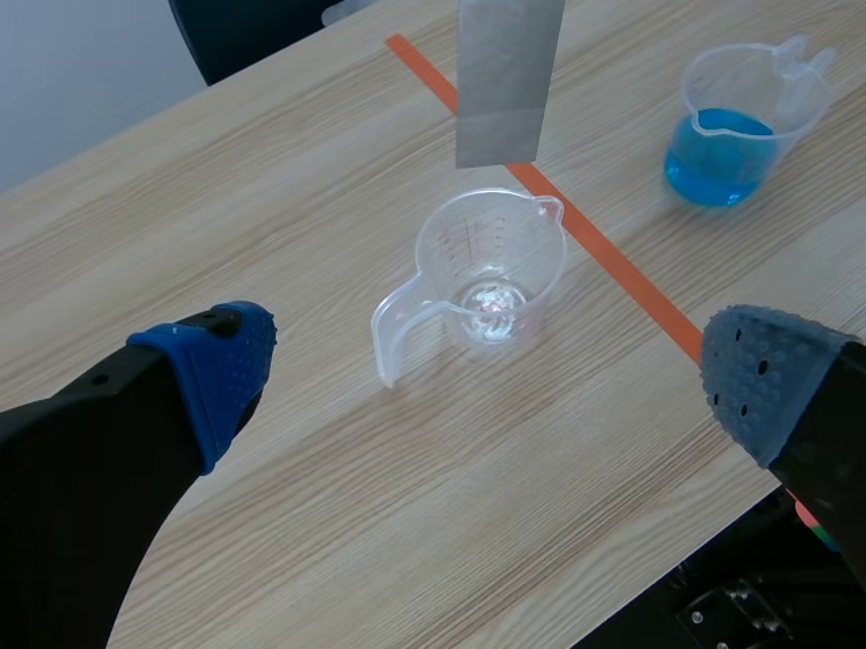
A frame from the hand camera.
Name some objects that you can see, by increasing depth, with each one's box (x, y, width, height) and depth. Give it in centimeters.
gray metal plate: [457, 0, 109, 168]; 24.8 cm
orange tape strip: [386, 34, 316, 331]; 40.6 cm
clear plastic measuring cup: [664, 35, 171, 171]; 40.8 cm
clear plastic measuring cup: [372, 189, 195, 198]; 40.9 cm

